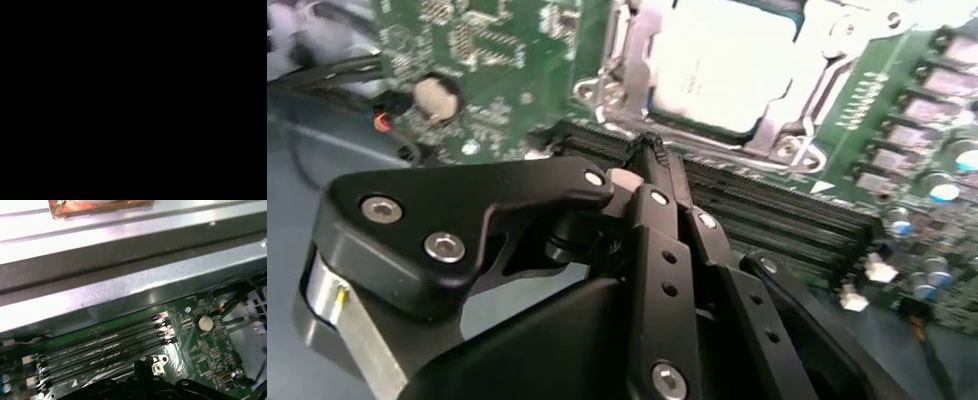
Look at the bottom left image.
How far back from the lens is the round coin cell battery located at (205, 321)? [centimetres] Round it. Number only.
21

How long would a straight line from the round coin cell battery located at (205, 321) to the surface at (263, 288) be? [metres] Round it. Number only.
0.10

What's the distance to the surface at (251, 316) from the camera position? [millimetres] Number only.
244

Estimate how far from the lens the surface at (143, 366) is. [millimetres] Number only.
129

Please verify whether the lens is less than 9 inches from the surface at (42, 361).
Yep.

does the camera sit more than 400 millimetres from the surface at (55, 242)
Nope.

